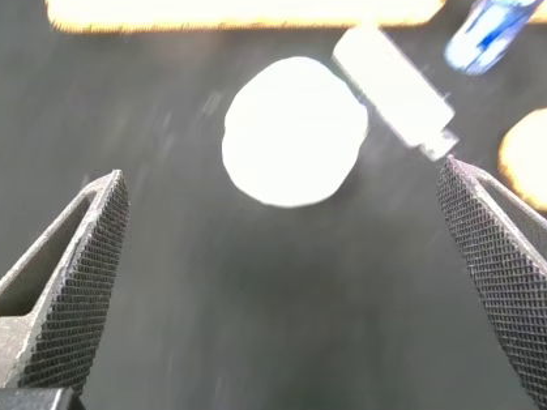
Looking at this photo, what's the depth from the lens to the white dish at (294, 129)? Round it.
34 centimetres.
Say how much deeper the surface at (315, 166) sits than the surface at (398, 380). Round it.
7 centimetres.
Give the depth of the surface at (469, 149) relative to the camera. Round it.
38 centimetres.
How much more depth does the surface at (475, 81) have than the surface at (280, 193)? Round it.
10 centimetres.
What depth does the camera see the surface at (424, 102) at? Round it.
39 centimetres.
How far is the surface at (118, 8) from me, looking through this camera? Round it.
37 centimetres.
